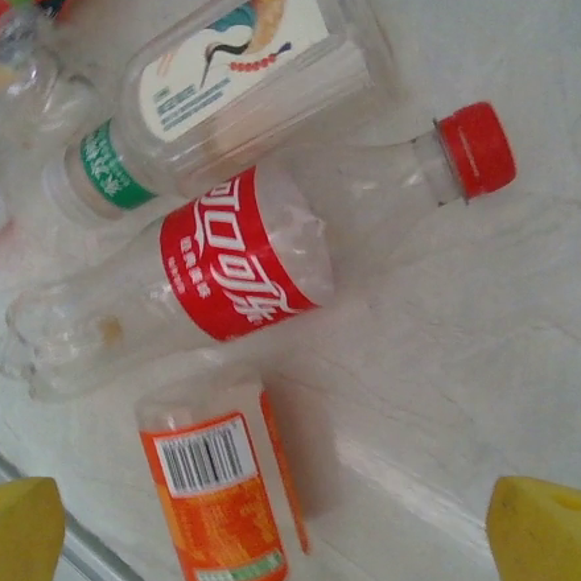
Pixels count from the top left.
What about the bottle at 256,254, within 2 inches of the jaw tips? (yes/no)
No.
